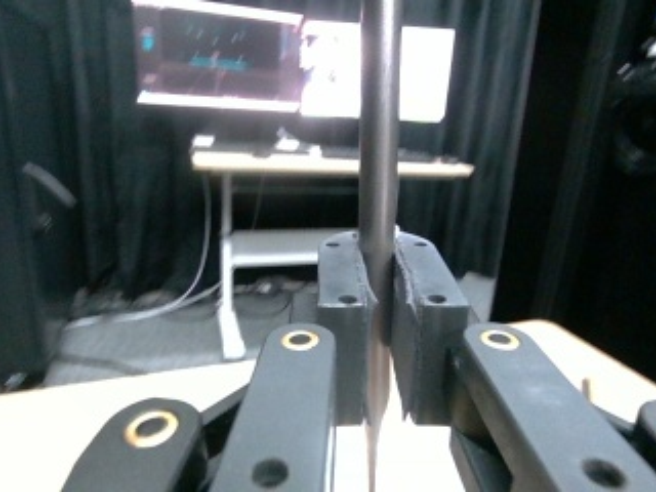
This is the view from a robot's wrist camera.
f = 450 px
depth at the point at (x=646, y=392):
0.54 meters
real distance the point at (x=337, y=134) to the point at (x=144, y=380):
1.63 meters
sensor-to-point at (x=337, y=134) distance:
1.97 meters
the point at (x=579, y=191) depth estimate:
1.36 meters
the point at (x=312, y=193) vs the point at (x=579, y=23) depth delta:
0.78 meters
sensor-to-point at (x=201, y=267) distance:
1.99 meters
